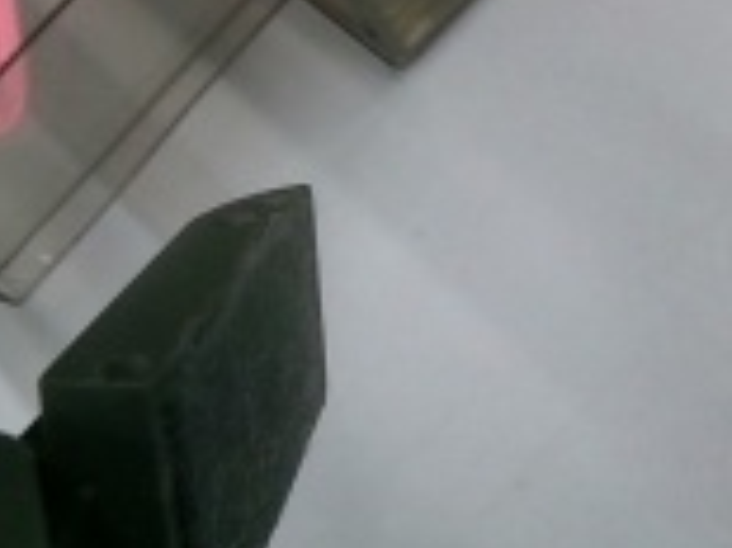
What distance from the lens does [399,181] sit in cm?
19.6

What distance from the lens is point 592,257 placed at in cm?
17.9

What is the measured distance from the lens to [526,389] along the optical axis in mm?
176

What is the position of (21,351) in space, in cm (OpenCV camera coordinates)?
(-6.3, 1.4, 21.1)

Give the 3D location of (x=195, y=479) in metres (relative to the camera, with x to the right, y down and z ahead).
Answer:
(-0.011, 0.014, 0.073)

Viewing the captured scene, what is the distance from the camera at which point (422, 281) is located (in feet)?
0.617

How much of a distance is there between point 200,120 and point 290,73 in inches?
0.80

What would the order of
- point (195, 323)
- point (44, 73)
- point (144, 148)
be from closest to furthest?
point (195, 323) → point (44, 73) → point (144, 148)

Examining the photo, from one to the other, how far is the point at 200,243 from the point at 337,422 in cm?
9.9

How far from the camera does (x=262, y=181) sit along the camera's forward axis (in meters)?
0.206

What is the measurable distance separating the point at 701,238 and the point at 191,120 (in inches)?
4.16

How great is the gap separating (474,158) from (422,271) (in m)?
0.024

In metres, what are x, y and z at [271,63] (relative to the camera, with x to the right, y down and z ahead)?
(-0.018, -0.043, 0.214)

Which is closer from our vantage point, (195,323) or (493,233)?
(195,323)

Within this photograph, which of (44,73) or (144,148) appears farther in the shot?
(144,148)

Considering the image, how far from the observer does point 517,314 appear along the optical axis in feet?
0.591

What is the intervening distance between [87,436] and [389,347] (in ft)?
0.382

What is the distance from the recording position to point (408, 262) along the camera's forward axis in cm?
19.0

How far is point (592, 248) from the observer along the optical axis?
0.179 meters

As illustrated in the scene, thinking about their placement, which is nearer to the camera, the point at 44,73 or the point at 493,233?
the point at 44,73

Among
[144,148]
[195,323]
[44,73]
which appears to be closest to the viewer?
[195,323]

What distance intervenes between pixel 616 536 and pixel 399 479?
3.8cm

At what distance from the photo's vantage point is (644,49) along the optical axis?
0.614ft
